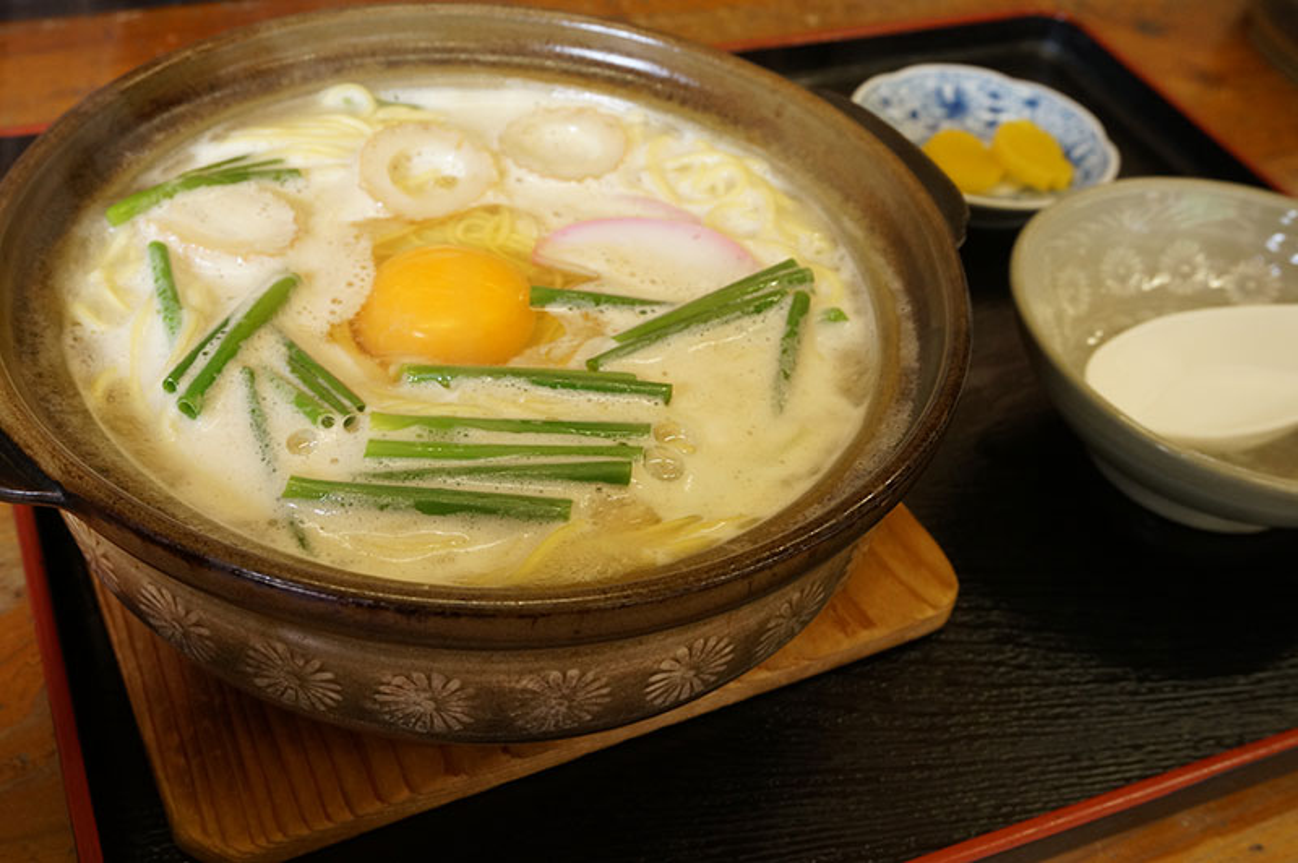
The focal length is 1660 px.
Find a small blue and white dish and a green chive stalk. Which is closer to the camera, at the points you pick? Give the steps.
Small blue and white dish: at (982, 115), depth ≈ 57.3 cm
Green chive stalk: at (430, 498), depth ≈ 33.6 cm
Depths: 33.6 < 57.3
Answer: green chive stalk
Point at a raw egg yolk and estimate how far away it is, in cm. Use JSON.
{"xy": [446, 307], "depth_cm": 38.5}
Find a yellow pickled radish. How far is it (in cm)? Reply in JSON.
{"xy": [964, 159], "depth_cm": 52.8}
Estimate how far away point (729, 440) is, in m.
0.364
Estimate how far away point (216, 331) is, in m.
0.370
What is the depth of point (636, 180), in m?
0.439
